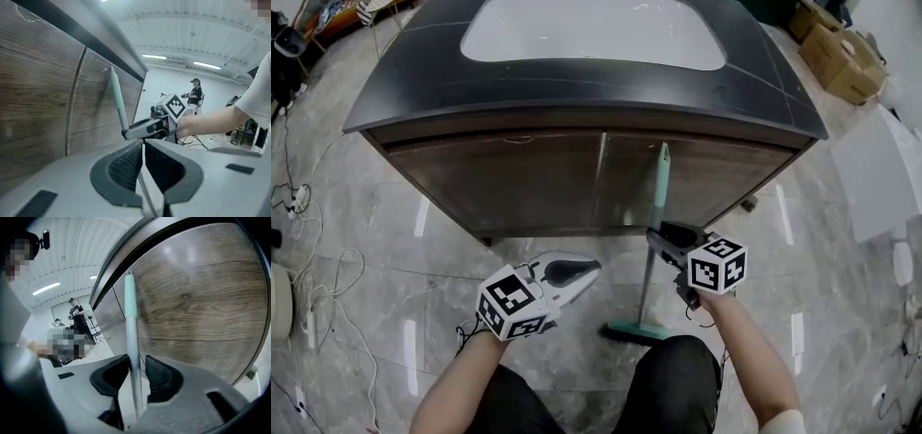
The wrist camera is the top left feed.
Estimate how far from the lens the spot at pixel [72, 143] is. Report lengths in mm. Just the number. 202
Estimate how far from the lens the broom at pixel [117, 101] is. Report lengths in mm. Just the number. 250
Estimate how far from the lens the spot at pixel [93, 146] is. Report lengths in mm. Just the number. 281
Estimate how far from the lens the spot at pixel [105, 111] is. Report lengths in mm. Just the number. 288
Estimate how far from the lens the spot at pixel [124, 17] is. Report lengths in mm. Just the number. 2053
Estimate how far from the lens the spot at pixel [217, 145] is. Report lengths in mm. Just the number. 1511
